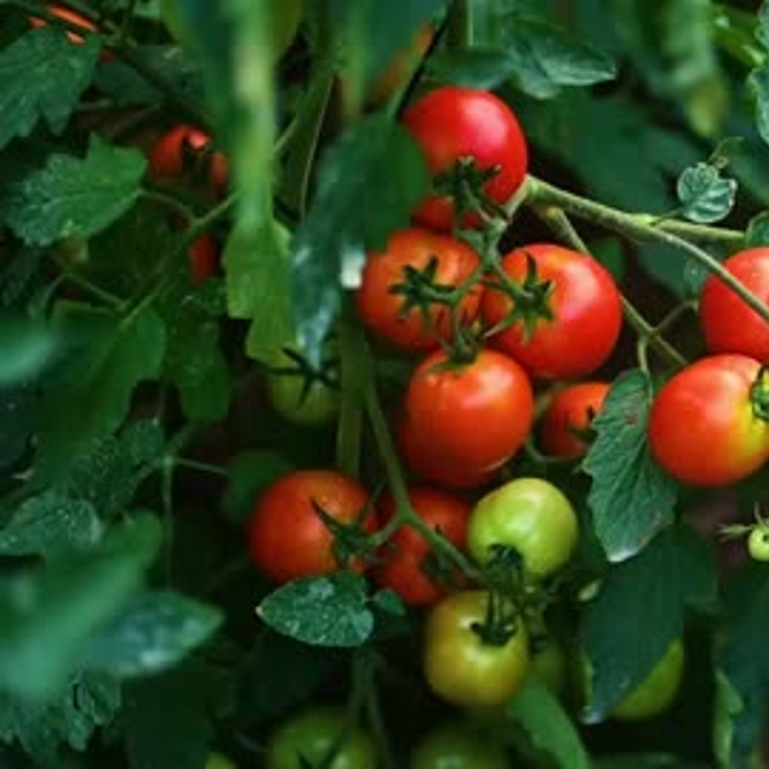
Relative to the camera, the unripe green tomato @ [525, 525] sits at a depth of 115.6 centimeters.
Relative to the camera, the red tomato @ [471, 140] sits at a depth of 109.5 centimeters.
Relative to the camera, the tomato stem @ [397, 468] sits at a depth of 117.3 centimeters.
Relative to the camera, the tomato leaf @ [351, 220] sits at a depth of 95.5 centimeters.
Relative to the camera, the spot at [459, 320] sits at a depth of 110.5 centimeters.
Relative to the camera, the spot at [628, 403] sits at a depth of 112.7 centimeters.
